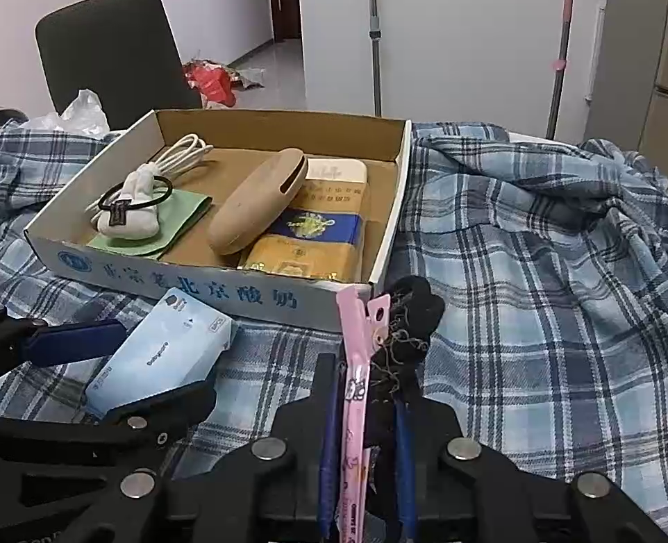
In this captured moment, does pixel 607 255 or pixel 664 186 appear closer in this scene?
pixel 607 255

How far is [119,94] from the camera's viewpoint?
93.8 cm

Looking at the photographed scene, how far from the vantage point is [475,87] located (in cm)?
119.6

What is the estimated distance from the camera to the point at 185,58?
2.525 meters

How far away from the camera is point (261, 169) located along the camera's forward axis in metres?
0.260

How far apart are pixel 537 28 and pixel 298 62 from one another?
8.205ft

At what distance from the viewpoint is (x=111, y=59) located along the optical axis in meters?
0.868

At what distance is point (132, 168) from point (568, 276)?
0.352m

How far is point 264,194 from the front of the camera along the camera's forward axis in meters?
0.226

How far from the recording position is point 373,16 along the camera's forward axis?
3.639 feet

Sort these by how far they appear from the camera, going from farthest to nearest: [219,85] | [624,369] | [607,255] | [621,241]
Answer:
[219,85] > [607,255] > [621,241] > [624,369]

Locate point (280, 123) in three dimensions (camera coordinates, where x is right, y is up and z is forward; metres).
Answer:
(-0.045, 0.124, 0.341)

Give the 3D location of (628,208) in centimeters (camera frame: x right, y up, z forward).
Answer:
(17.3, 3.6, 20.6)

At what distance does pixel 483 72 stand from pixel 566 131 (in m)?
0.342

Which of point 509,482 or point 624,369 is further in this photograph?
point 624,369

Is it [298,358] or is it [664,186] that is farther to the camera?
[664,186]

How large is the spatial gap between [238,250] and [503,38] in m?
1.207

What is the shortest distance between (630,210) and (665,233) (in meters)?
0.027

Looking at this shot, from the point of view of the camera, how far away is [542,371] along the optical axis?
192 mm

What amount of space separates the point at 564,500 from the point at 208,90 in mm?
2581

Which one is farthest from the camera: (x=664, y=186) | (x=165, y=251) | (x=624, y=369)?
(x=664, y=186)

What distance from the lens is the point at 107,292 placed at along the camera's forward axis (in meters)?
0.247

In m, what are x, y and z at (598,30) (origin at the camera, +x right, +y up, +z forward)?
(0.783, 0.720, 0.944)
